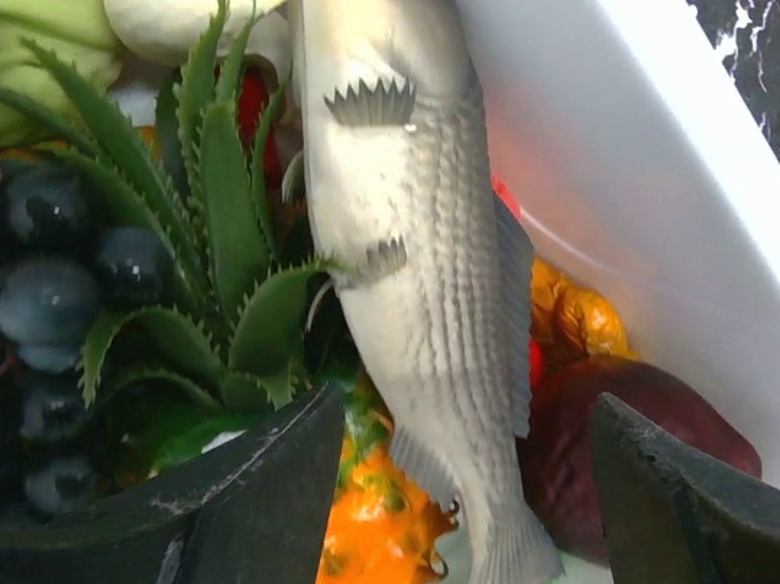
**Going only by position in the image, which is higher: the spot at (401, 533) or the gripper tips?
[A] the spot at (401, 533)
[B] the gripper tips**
[B]

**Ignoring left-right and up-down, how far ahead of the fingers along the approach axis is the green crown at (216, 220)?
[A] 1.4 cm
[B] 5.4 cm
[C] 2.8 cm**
[C]

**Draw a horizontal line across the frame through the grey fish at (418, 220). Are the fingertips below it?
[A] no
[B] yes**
[B]

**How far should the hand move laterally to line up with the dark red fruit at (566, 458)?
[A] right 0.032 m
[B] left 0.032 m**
[A]

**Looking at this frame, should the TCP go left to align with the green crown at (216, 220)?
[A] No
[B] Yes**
[B]

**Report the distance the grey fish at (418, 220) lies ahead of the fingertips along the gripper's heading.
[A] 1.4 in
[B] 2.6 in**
[A]

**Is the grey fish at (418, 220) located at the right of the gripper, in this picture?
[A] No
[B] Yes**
[A]

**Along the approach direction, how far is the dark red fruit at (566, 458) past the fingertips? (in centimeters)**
1.5 cm

